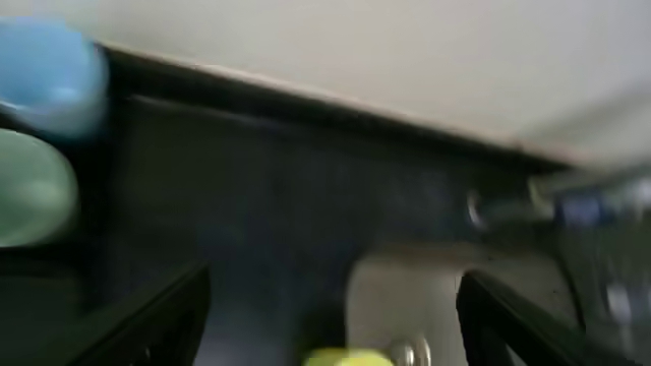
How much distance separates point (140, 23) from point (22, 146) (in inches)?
4.90

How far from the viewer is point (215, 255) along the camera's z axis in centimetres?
32.7

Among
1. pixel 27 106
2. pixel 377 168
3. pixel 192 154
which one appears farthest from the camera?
pixel 377 168

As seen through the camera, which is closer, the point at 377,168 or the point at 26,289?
the point at 26,289

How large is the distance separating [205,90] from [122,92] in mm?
77

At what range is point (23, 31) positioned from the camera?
0.236m

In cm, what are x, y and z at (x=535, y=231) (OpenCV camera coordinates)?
(37.7, 8.2, 56.8)

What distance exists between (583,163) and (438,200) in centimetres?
26.6

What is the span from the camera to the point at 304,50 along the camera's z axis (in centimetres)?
28.7

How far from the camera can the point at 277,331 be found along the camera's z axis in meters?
0.330

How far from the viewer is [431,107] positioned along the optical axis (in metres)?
0.370

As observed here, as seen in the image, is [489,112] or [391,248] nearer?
[489,112]

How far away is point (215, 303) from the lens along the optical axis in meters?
0.313

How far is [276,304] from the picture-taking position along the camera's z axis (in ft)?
1.108

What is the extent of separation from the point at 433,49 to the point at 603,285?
0.603 meters

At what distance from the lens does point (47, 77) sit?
24.3 centimetres

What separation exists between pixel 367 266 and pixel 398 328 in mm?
85

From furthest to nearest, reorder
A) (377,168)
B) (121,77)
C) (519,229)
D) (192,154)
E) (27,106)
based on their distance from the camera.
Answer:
(519,229) > (377,168) > (192,154) > (121,77) > (27,106)

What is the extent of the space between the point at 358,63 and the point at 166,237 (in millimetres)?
244

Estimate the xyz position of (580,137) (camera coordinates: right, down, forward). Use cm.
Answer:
(35.6, -6.3, 44.4)

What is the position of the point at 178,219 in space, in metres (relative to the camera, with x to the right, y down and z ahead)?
(-0.137, 0.034, 0.322)

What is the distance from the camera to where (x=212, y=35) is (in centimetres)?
27.1
